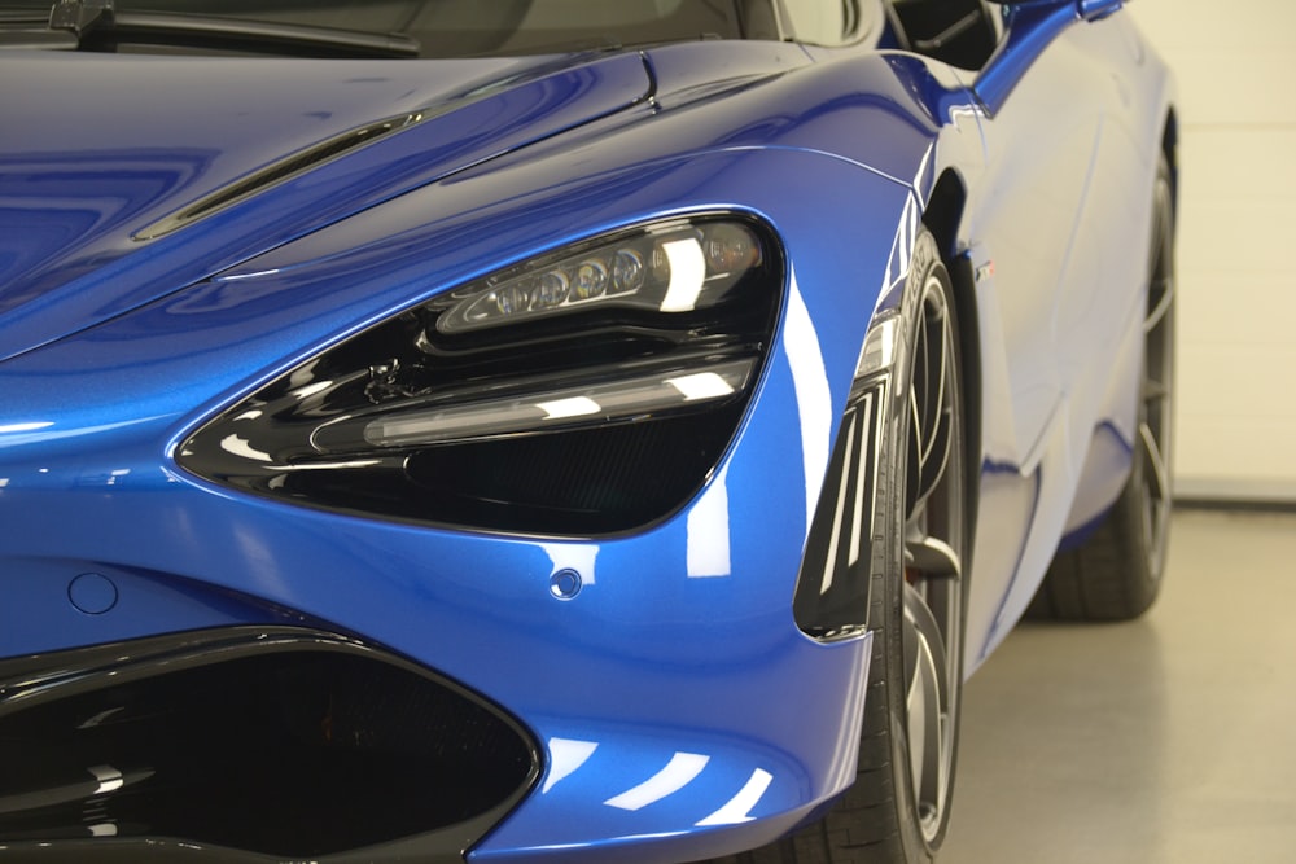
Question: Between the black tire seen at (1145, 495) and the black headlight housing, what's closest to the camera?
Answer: the black headlight housing

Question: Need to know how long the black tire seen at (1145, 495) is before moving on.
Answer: 2.3 feet

